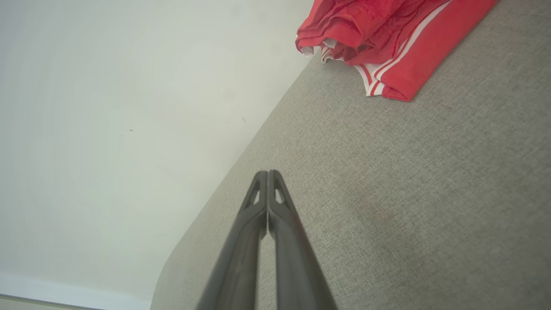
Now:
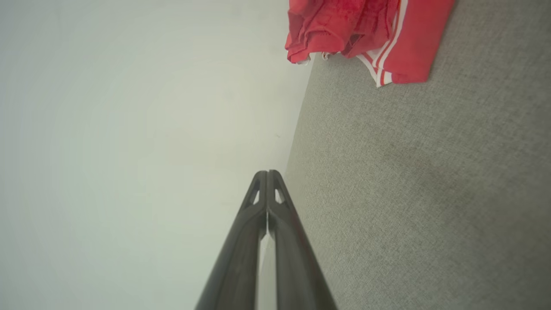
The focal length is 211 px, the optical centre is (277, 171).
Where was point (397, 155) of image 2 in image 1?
[364, 155]
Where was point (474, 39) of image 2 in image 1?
[458, 80]
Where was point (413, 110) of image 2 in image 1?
[390, 121]
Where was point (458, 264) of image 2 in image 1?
[389, 252]
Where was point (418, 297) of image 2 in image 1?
[344, 278]
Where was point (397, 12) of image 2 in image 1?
[407, 37]
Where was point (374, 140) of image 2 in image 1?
[347, 139]
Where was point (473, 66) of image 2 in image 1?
[451, 100]
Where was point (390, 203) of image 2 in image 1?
[344, 194]
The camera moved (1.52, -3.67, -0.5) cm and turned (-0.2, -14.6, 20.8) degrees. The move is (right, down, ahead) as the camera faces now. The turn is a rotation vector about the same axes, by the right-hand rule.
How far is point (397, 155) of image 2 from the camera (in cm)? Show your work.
Same point in image 1: (364, 155)
Lens distortion: small
Without the rotation = (364, 155) rotated by (0.2, 14.6, -20.8) degrees = (421, 107)
Shift in y = 107 − 155 = -48 px
Pixels from centre = 107 − 171 = -64 px
Depth = (focal length × move down − pixels from centre × move ahead) / shift = (211 × (-3.67) − (-64) × (-0.5)) / (-48) = (-774.37 − 32) / (-48) = -806.37 / (-48) = 16.8 cm
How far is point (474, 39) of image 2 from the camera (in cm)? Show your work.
Same point in image 1: (458, 80)
Lens distortion: too large to triangulate
Depth ≈ 11.9 cm
